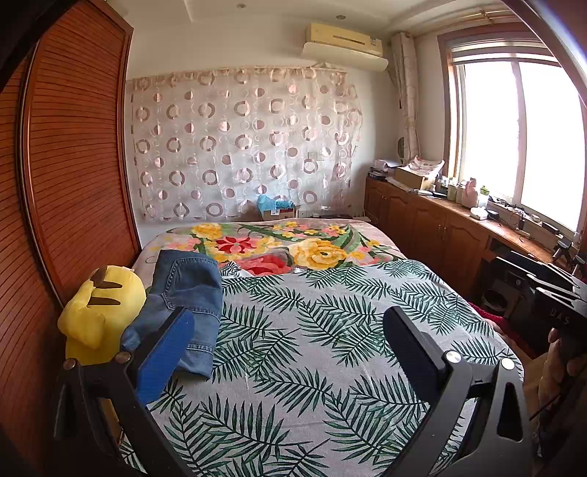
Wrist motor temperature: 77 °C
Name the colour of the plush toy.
Yellow.
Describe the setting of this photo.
It is a bedroom with a large bed in front of a curtained wall.
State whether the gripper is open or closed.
The gripper is open.
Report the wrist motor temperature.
77 °C.
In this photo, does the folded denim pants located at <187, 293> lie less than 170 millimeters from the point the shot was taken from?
No
